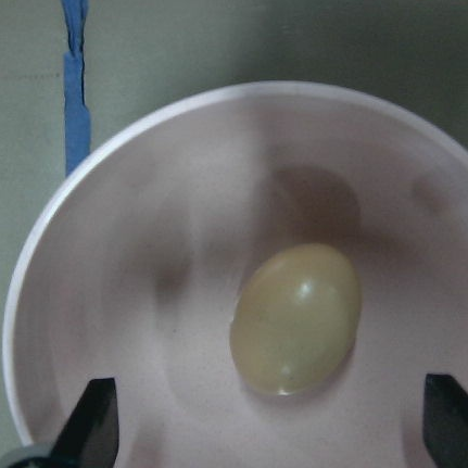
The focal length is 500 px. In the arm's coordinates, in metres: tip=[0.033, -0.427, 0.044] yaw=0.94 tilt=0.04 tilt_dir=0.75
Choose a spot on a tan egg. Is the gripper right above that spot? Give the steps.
Tan egg: at (293, 329)
Spot straight below the gripper: (261, 369)
Offset right in the image ≈ 0.011 m
Offset up in the image ≈ 0.014 m
Image right, in the arm's axes = (cos(yaw), sin(yaw)) = (cos(0.94), sin(0.94)) = (0.590, 0.808)
Image up, in the arm's axes = (-sin(yaw), cos(yaw)) = (-0.808, 0.590)
Move = offset right × image right + offset up × image up = 0.011 × (0.590, 0.808) + 0.014 × (-0.808, 0.590) = (-0.005, 0.017) m
Target = tip + move = (0.033, -0.427) + (-0.005, 0.017) = (0.028, -0.410) m
Distance to move = √((-0.005)² + 0.017²) = 0.018 m
Lined up (within 0.02 m)? 0.018 < 0.02, so yes
